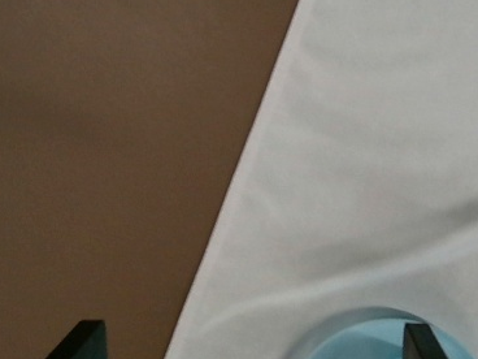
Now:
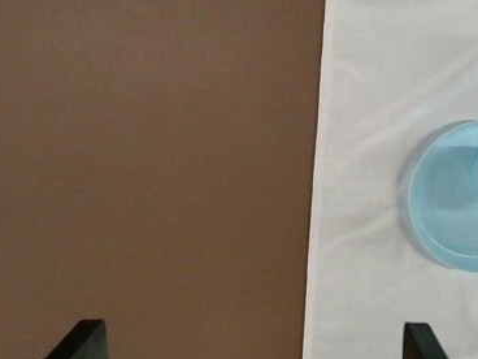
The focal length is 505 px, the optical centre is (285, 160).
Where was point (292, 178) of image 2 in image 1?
[151, 315]
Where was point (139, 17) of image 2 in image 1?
[6, 45]
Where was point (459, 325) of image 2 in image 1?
out of view
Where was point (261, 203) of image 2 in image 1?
hidden
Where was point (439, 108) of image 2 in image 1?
[365, 284]
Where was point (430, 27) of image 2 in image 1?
[385, 182]
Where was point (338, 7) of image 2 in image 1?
[275, 118]
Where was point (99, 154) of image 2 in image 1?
out of view
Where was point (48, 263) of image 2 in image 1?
out of view
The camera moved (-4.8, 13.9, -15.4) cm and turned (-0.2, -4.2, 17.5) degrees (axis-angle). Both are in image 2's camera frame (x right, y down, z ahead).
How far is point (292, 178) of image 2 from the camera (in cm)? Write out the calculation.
Same point in image 1: (151, 315)
Lens distortion: small
Without the rotation = (151, 315) rotated by (0.2, 4.2, -17.5) degrees = (241, 338)
Parallax in y = 338 - 178 = 160 px
Pixels from centre = 338 - 160 = 178 px
Depth = (focal length × move down - pixels from centre × move ahead) / parallax = (505 × 13.9 - 178 × (-15.4)) / 160 = (7019.5 - (-2741.2)) / 160 = 9760.7 / 160 = 61.0 cm
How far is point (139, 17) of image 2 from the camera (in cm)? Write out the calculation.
Same point in image 1: (6, 45)
Lens distortion: small
Without the rotation = (6, 45) rotated by (0.2, 4.2, -17.5) degrees = (31, 128)
Parallax in y = 128 - 17 = 111 px
Pixels from centre = 128 - 160 = -32 px
Depth = (focal length × move down - pixels from centre × move ahead) / parallax = (505 × 13.9 - (-32) × (-15.4)) / 111 = (7019.5 - 492.8) / 111 = 6526.7 / 111 = 58.8 cm
